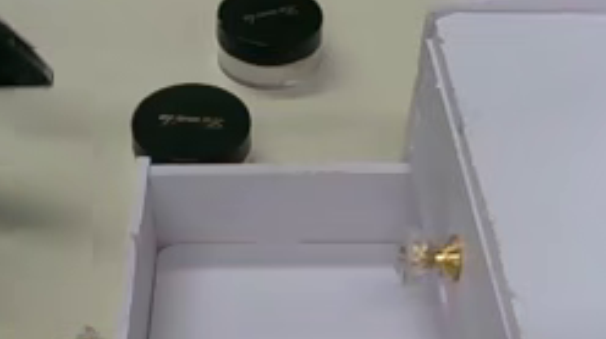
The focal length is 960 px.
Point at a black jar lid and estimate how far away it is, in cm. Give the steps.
Pixel: (267, 23)
Edge pixels: (218, 25), (321, 25)
Span in pixels = 321 - 218 = 103 px
True span: about 4.9 cm
Distance = focal length * true span / span in pixels = 960 * 4.9 / 103 = 45.7 cm
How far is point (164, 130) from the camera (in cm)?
41.0
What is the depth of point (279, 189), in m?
0.36
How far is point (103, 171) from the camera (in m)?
0.43
